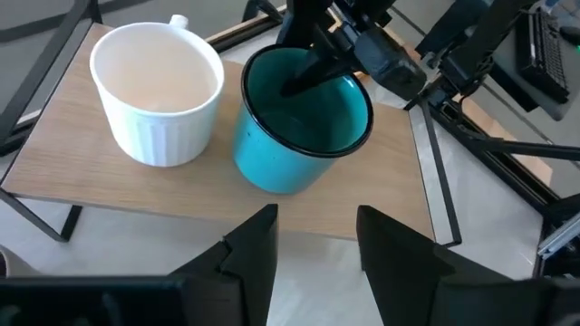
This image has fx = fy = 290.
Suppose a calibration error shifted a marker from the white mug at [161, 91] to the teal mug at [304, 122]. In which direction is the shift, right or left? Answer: right
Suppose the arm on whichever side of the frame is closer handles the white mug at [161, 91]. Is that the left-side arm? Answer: yes
